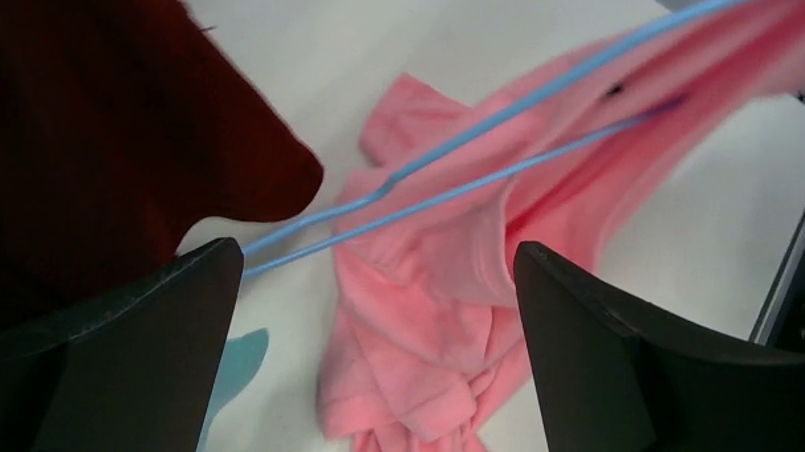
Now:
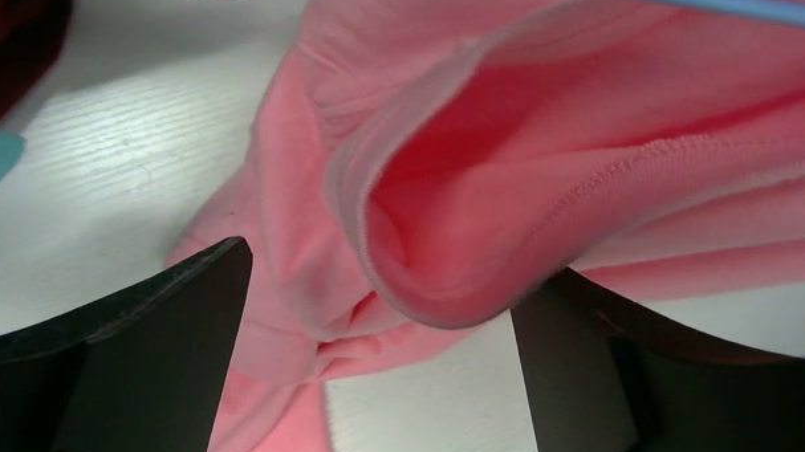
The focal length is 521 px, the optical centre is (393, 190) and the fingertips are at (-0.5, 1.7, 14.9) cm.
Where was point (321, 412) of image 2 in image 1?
out of view
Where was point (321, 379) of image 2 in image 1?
[473, 431]
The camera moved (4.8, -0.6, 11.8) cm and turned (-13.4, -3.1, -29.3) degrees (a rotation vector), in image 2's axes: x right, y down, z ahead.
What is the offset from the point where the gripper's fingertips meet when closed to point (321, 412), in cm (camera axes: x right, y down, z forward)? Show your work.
In image 1: out of view, so can't triangulate
Depth ≈ 28.5 cm
Right of the camera ≈ -4.0 cm
Down from the camera ≈ 12.3 cm
Offset = (right, down, depth) - fingertips = (-4.0, 12.3, 28.5) - (-0.5, 1.7, 14.9) = (-3.5, 10.6, 13.6) cm
If I closed now, would that point be between the fingertips? no
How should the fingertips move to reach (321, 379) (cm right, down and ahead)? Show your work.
In image 1: (473, 431)
Lens distortion: small
With the camera's turn undone = (473, 431) rotated by (13.4, 3.1, 29.3) degrees = (404, 315)
Parallax in x = 404 - 321 = 83 px
Pixels from centre = 404 - 393 = 11 px
Depth = (focal length * move right - pixels from centre * move ahead) / parallax = (521 * 4.8 - 11 * 11.8) / 83 = (2500.8 - 129.8) / 83 = 2371 / 83 = 28.6 cm
Right of the camera = (x - centre x) * depth / focal length = (321 - 393) * 28.6 / 521 = -4.0 cm
Down from the camera = (y - centre y) * depth / focal length = (379 - 190) * 28.6 / 521 = 10.4 cm
Offset = (right, down, depth) - fingertips = (-4.0, 10.4, 28.6) - (-0.5, 1.7, 14.9) = (-3.5, 8.7, 13.7) cm
If I closed now, would that point be between the fingertips? no
